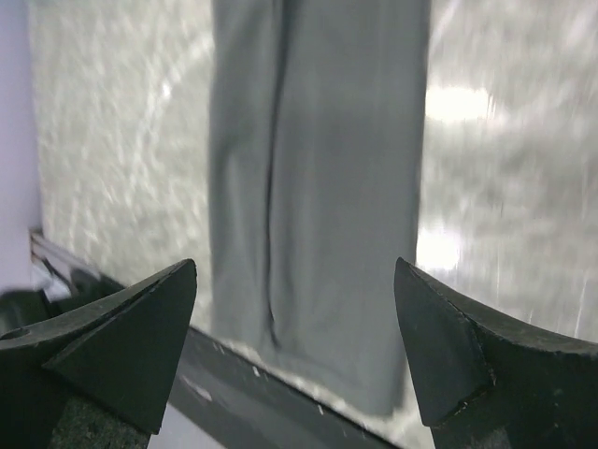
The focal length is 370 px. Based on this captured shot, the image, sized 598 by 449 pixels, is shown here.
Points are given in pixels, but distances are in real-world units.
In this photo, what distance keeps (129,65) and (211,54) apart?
0.152 meters

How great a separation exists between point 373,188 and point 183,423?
0.396 metres

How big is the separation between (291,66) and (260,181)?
0.102 metres

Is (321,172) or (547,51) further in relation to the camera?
(321,172)

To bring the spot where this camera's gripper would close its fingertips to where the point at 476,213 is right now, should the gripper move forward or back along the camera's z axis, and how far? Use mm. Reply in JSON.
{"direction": "forward", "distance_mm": 81}

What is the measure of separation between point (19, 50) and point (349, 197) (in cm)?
68.6

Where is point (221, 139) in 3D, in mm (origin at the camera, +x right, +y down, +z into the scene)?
(-83, -81, 359)

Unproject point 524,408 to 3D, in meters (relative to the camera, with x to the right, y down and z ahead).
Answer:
(0.036, 0.031, 0.060)

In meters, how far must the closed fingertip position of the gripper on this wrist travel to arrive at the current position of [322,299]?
0.169

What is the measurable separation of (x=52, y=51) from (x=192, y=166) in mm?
379

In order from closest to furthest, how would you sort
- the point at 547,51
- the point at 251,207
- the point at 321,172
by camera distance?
1. the point at 547,51
2. the point at 321,172
3. the point at 251,207

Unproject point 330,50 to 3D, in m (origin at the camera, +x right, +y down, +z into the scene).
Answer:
(0.018, -0.130, 0.277)

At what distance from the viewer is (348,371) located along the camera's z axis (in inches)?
11.96

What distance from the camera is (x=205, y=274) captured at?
0.401 m

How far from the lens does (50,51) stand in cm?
56.3

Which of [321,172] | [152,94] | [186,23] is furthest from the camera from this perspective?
[152,94]

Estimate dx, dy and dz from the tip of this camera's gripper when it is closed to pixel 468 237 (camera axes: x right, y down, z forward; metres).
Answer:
(0.109, -0.009, 0.086)

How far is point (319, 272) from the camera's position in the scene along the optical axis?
30.9 cm

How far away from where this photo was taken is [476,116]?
22.3cm

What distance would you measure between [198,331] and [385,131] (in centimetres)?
30.8

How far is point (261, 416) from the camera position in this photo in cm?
37.1

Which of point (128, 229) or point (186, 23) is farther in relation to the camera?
point (128, 229)

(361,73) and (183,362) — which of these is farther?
(183,362)

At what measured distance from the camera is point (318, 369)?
1.058 feet

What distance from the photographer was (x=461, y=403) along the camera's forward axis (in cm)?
8.3

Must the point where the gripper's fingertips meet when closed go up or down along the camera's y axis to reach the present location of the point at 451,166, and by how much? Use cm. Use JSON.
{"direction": "up", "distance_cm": 5.4}

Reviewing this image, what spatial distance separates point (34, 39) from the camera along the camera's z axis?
596mm
